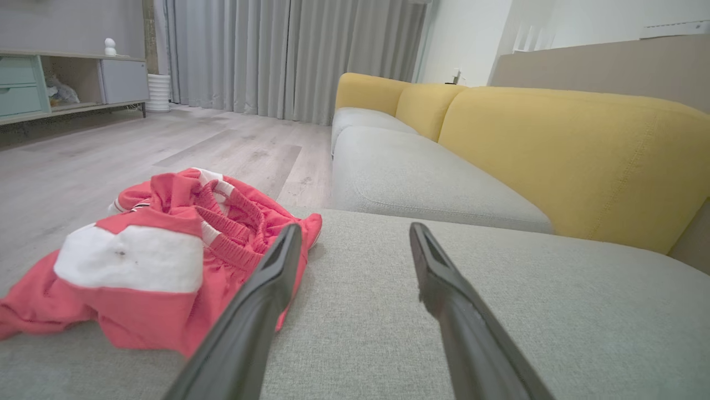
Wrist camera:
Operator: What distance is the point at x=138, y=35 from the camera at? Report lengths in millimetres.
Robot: 2554 mm
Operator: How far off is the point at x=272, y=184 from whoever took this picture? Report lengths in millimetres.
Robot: 1516 mm
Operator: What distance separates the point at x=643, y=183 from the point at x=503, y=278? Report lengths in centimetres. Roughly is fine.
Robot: 58 cm
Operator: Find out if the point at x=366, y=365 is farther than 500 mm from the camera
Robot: no
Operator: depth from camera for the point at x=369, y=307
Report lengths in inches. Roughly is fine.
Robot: 10 in
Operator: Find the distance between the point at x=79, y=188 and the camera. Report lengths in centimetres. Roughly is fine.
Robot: 114 cm
